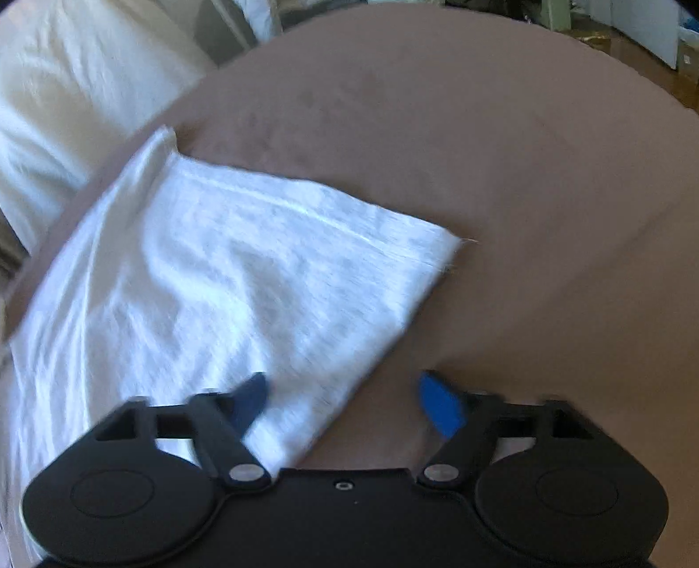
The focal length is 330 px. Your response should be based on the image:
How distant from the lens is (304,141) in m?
0.262

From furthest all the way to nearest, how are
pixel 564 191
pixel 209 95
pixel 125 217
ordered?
pixel 209 95, pixel 125 217, pixel 564 191

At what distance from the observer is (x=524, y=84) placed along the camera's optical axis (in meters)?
0.222

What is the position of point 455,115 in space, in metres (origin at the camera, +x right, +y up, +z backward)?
(0.082, 0.132, -0.223)

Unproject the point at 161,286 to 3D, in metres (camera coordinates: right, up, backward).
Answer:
(-0.144, 0.000, -0.222)

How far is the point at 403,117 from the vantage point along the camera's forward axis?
9.43 inches

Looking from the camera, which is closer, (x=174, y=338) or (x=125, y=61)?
(x=174, y=338)

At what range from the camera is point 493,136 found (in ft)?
0.654

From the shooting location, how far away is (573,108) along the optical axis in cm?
19.0

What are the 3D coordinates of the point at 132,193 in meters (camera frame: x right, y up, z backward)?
(-0.241, 0.104, -0.299)

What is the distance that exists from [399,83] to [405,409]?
28.5 cm

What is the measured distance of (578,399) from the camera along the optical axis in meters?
0.120

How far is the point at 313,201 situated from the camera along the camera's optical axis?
0.688 feet

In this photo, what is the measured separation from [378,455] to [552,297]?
4.48 inches

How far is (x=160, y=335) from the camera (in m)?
0.197

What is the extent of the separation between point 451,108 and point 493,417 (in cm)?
24.0

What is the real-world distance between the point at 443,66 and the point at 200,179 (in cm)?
26.6

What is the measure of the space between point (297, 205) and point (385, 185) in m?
0.060

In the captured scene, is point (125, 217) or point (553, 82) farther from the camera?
point (125, 217)

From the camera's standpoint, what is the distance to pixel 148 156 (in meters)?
0.320

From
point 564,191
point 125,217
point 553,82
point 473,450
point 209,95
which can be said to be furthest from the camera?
point 209,95

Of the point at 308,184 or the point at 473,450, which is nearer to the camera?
the point at 473,450

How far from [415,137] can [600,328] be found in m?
0.177
